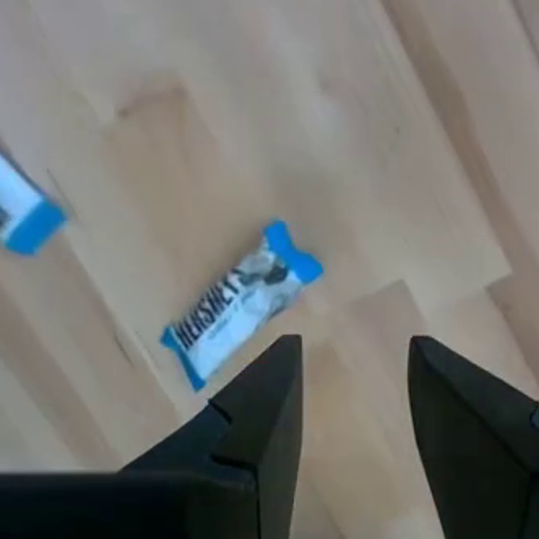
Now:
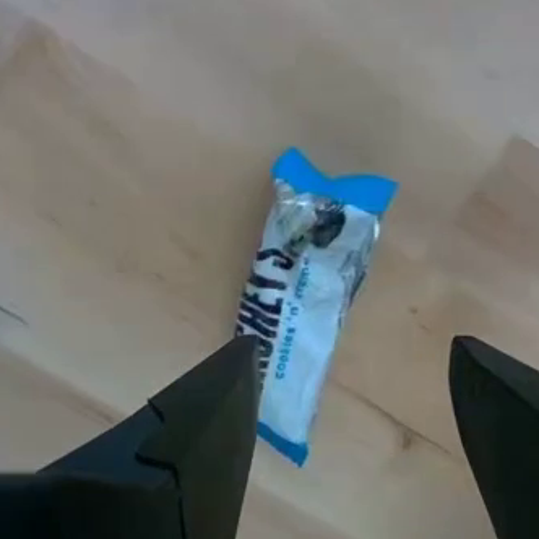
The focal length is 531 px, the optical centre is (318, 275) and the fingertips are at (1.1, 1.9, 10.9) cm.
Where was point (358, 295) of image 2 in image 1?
[275, 317]
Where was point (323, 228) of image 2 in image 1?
[273, 275]
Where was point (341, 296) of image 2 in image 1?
[265, 313]
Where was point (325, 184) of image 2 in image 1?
[289, 251]
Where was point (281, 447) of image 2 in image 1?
[191, 376]
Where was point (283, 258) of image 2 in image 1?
[244, 279]
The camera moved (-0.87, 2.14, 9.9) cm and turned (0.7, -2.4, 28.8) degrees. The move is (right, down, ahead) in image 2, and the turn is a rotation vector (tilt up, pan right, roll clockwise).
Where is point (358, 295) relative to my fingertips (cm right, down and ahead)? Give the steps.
In image 1: (275, 317)
Lens distortion: small
Without the rotation = (275, 317) rotated by (-0.7, 2.4, -28.8) degrees = (323, 333)
Disparity in y = 333 - 295 = 38 px
Pixels from centre = 333 - 275 = 58 px
Depth = (focal length * move down - pixels from centre * move ahead) / disparity = (531 * 2.14 - 58 * 9.9) / 38 = (1136.34 - 574.2) / 38 = 562.14 / 38 = 14.8 cm
Right of the camera = (x - centre x) * depth / focal length = (358 - 318) * 14.8 / 531 = 1.1 cm
Down from the camera = (y - centre y) * depth / focal length = (295 - 275) * 14.8 / 531 = 0.6 cm
From the fingertips = (right, down, depth) - fingertips = (1.1, 0.6, 14.8) - (1.1, 1.9, 10.9) = (0.0, -1.3, 3.9) cm
Is that point where the fingertips would close? no
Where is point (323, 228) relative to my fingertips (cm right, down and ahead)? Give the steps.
In image 1: (273, 275)
Lens distortion: small
Without the rotation = (273, 275) rotated by (-0.7, 2.4, -28.8) degrees = (302, 297)
Disparity in y = 297 - 228 = 69 px
Pixels from centre = 297 - 275 = 22 px
Depth = (focal length * move down - pixels from centre * move ahead) / disparity = (531 * 2.14 - 22 * 9.9) / 69 = (1136.34 - 217.8) / 69 = 918.54 / 69 = 13.3 cm
Right of the camera = (x - centre x) * depth / focal length = (323 - 318) * 13.3 / 531 = 0.1 cm
Down from the camera = (y - centre y) * depth / focal length = (228 - 275) * 13.3 / 531 = -1.2 cm
From the fingertips = (right, down, depth) - fingertips = (0.1, -1.2, 13.3) - (1.1, 1.9, 10.9) = (-1.0, -3.1, 2.4) cm
Is that point where the fingertips would close? no
